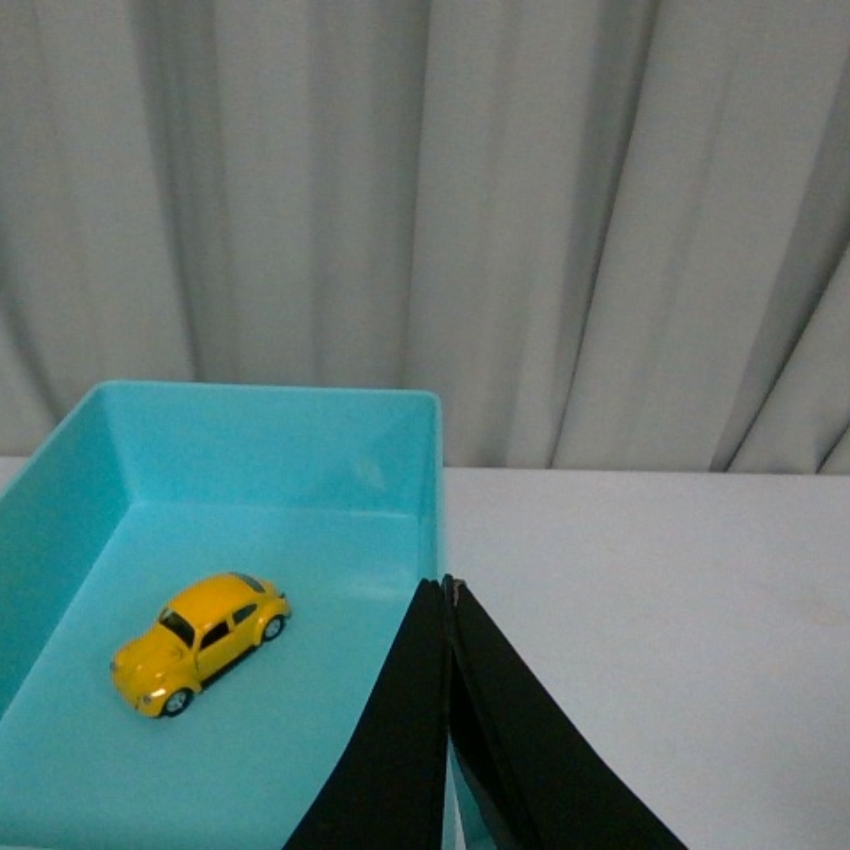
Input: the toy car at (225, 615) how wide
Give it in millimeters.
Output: 46mm
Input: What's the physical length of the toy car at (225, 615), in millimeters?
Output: 97mm
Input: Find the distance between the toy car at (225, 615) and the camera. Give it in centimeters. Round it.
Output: 38cm
